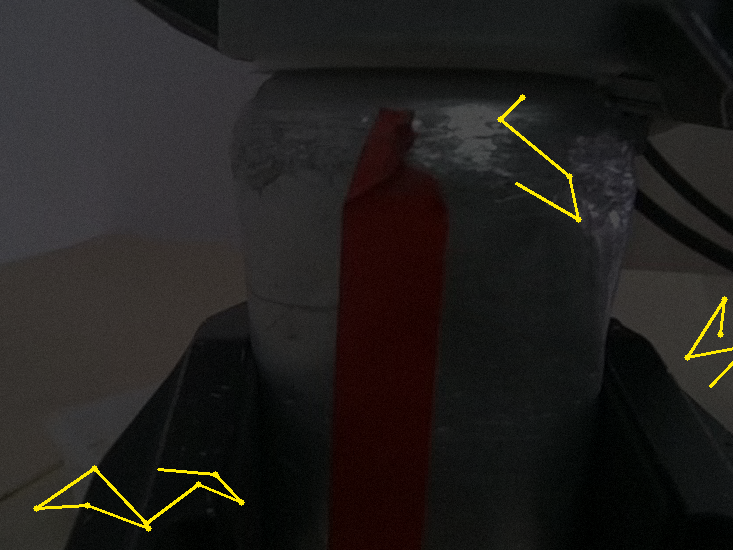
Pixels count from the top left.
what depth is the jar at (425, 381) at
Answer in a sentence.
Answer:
I'd estimate 6.5 cm.
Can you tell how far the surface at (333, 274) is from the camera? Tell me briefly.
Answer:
About 6.5 cm.
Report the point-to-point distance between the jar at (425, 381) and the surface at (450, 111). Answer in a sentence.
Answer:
They're about 2.5 cm apart.
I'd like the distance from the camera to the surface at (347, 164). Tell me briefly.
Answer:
Maybe 6.3 cm.
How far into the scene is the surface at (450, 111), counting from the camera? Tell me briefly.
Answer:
Somewhere near 6.3 cm.
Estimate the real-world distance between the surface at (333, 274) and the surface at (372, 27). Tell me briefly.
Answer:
roughly 2.2 cm
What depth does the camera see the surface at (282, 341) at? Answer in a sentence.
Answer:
Its depth is about 7.0 cm.
